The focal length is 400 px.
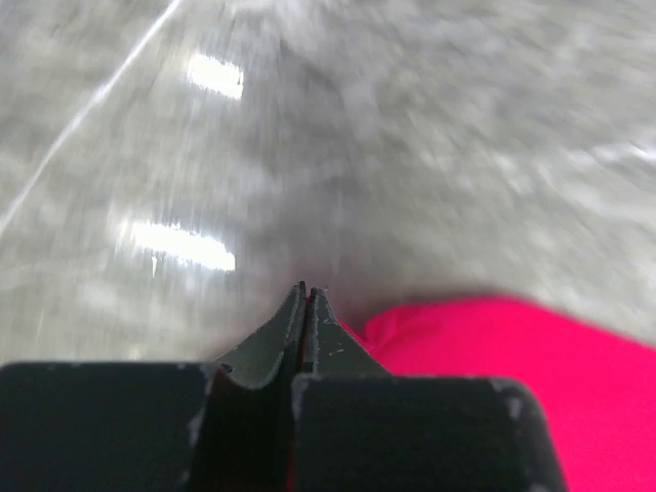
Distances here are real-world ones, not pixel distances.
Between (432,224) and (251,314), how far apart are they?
0.091m

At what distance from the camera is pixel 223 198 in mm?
165

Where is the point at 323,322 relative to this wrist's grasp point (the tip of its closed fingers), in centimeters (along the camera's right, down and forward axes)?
(0.5, 0.2, -4.3)

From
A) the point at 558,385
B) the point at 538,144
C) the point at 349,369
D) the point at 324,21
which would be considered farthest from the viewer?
the point at 558,385

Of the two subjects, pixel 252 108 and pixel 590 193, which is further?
pixel 590 193

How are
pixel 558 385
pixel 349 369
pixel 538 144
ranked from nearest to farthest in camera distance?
1. pixel 349 369
2. pixel 538 144
3. pixel 558 385

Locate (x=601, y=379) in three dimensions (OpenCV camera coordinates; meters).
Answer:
(0.152, 0.073, 0.220)

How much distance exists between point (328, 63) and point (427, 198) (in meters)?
0.069

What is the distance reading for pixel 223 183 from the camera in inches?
6.42

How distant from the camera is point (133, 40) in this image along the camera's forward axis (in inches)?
5.60

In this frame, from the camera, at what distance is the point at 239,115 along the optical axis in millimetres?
155

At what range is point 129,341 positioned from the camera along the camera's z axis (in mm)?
182

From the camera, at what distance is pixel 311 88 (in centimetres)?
15.5

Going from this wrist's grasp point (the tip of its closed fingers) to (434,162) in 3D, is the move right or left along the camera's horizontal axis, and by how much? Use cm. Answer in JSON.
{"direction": "right", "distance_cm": 5.1}

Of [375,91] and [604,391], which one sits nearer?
[375,91]

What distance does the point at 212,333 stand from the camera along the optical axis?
0.610 feet

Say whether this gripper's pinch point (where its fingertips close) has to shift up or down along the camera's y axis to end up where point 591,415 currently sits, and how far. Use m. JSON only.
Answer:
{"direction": "down", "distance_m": 0.078}

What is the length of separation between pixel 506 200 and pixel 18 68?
19.9 cm

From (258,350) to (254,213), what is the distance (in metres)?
0.091

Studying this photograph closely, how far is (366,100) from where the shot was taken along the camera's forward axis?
0.158 m

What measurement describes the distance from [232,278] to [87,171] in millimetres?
71

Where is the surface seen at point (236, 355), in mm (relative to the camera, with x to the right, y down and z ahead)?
(-19, 22, 84)

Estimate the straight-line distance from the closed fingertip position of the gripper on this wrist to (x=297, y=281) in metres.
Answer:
0.033

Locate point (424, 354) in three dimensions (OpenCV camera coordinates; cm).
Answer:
(4.8, 5.2, 19.8)

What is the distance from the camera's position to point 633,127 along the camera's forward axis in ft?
0.574

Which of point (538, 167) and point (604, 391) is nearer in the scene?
point (538, 167)

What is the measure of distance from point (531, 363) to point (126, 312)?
202 mm
